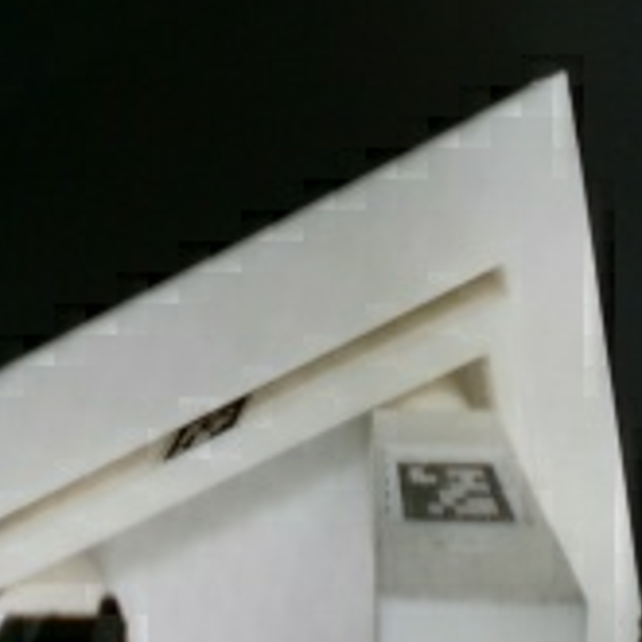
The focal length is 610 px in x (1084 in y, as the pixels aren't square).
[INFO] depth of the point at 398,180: 14.4 centimeters
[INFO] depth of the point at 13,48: 17.8 centimeters
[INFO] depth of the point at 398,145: 17.2 centimeters
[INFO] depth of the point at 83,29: 17.6 centimeters
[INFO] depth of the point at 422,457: 13.2 centimeters
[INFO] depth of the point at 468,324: 14.6 centimeters
